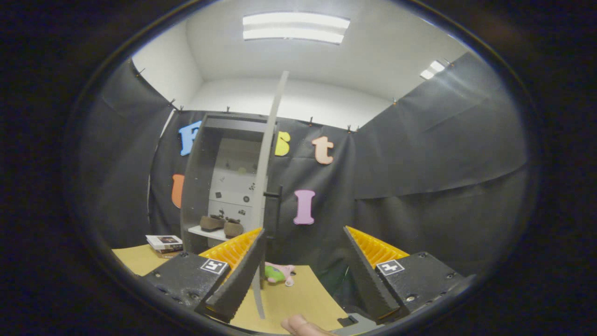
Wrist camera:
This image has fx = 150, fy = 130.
For this image, determine the depth of pixel column 315, row 232.

The range from the camera to pixel column 315, row 232 is 109.7 cm.

What is the distance between the camera and pixel column 319, row 261?

The distance between the camera and pixel column 319, row 261 comes out to 104.5 cm.

depth of pixel column 273, row 186

The z-distance from the camera to pixel column 273, row 186 is 111.9 cm.

Compare pixel column 296, row 234 with pixel column 222, row 158: which one is closer to the camera?

Between pixel column 296, row 234 and pixel column 222, row 158, the one that comes first in depth is pixel column 222, row 158.

camera distance: pixel column 335, row 143 less than pixel column 321, row 241? True or false?

False.

Pixel column 321, row 241 is how far from pixel column 273, row 186?

The straight-line distance between pixel column 273, row 186 and pixel column 321, row 241 is 64.5 cm.

